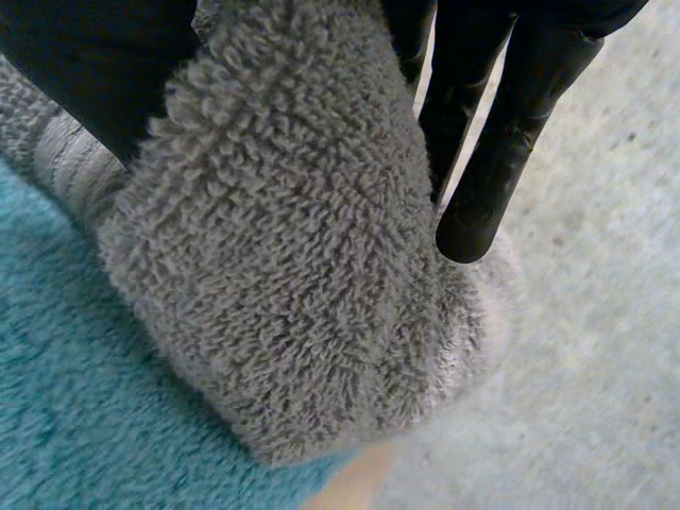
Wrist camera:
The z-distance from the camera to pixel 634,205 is 490 mm.
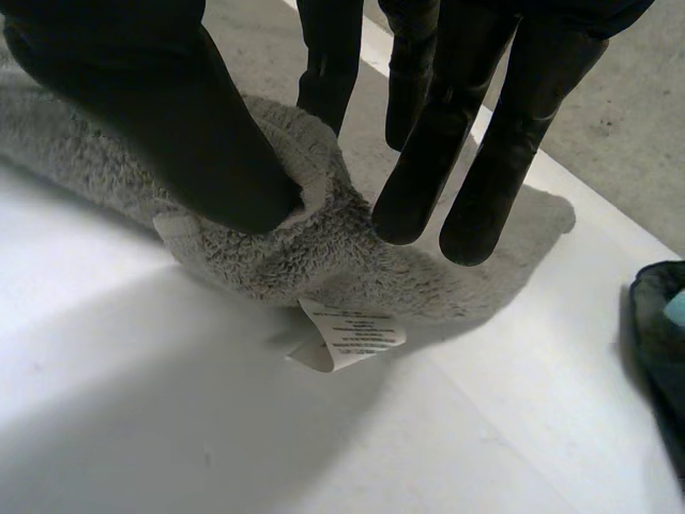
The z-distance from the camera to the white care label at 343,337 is 161 mm.
